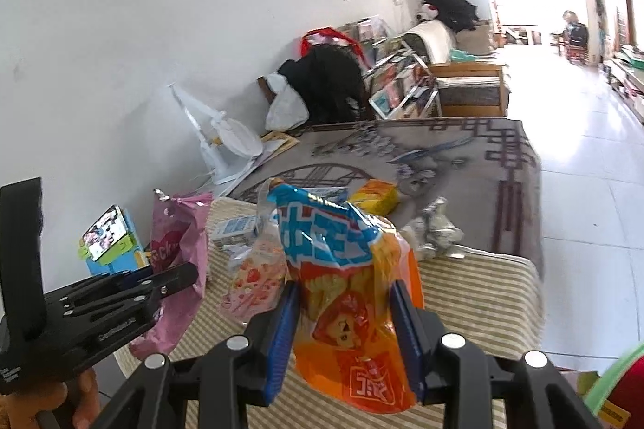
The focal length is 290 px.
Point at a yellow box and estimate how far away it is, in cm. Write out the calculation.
Pixel: (376, 198)
Opposite edges: (356, 192), (398, 202)
Span in pixels = √((398 − 356)² + (202 − 192)²) = 43 px
Actual span ≈ 7.5 cm
Distance from the camera = focal length × actual span ÷ span in pixels = 290 × 7.5 ÷ 43 = 50.6 cm
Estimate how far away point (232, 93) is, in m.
0.91
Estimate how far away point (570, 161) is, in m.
1.46
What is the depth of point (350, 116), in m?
1.03
